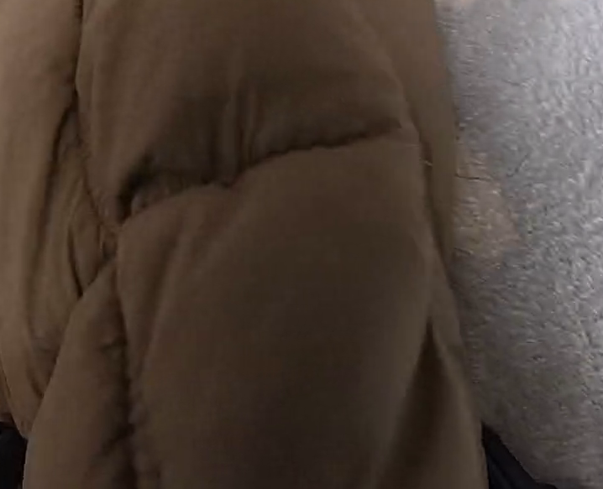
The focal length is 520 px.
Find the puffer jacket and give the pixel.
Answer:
(203, 245)

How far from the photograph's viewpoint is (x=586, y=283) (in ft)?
0.279

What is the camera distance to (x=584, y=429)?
0.079 m

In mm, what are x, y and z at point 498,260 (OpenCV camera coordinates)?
(40, 3, 101)

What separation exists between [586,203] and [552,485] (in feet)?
0.170

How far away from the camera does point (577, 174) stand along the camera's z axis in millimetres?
90

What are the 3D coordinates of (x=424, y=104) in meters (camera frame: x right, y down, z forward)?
(0.026, -0.029, 0.104)

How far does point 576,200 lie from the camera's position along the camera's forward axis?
0.294 ft

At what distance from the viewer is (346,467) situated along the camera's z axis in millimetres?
66

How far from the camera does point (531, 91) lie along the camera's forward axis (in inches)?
3.98

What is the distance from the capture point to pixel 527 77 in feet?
0.335

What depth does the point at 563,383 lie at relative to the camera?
0.277 feet
